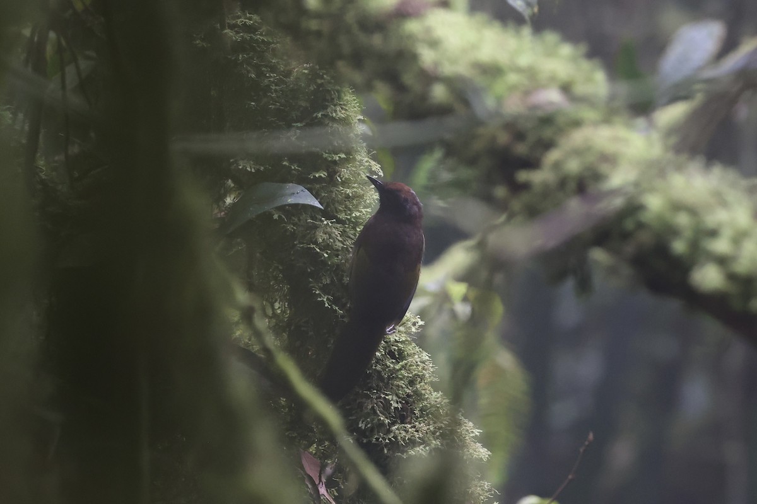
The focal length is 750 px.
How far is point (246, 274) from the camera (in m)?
0.74
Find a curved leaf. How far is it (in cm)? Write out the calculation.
Location: (265, 201)
Endpoints: (221, 226), (306, 189)
Apparent span = √((306 − 221)² + (226 − 189)²) = 93 px
Real span ≈ 8.9 cm
Depth = focal length × real span / apparent span = 750 × 8.9 / 93 = 71.8 cm
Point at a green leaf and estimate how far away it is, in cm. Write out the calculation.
Location: (501, 409)
Endpoints: (499, 484), (503, 349)
Apparent span = √((503 − 499)² + (484 − 349)²) = 135 px
Real span ≈ 19.2 cm
Depth = focal length × real span / apparent span = 750 × 19.2 / 135 = 106.7 cm
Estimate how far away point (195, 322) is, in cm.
71.2
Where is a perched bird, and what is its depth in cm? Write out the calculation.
Location: (377, 284)
Endpoints: (338, 400), (409, 189)
Apparent span = √((409 − 338)² + (400 − 189)²) = 223 px
Real span ≈ 22.2 cm
Depth = focal length × real span / apparent span = 750 × 22.2 / 223 = 74.7 cm
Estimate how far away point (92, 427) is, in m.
0.74
